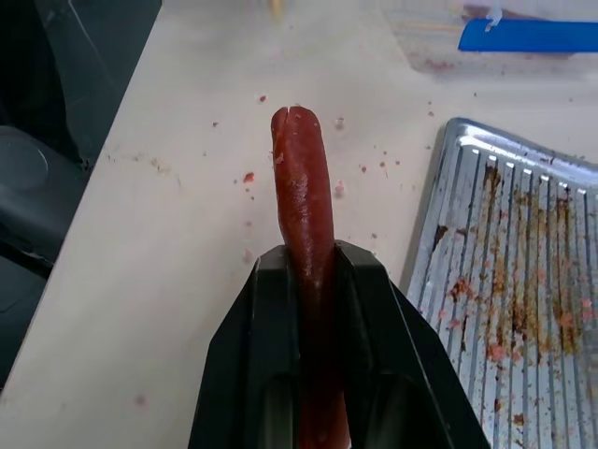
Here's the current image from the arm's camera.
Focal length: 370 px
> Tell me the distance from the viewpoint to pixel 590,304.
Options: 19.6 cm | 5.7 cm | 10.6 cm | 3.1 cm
19.6 cm
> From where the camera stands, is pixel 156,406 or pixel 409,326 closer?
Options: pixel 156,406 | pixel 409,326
pixel 409,326
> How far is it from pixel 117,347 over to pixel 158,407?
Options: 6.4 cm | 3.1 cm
3.1 cm
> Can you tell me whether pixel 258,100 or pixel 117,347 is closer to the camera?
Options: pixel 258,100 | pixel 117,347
pixel 117,347
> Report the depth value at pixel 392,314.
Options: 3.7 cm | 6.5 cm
6.5 cm
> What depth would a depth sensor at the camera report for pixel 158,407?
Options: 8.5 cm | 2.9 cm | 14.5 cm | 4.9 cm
14.5 cm
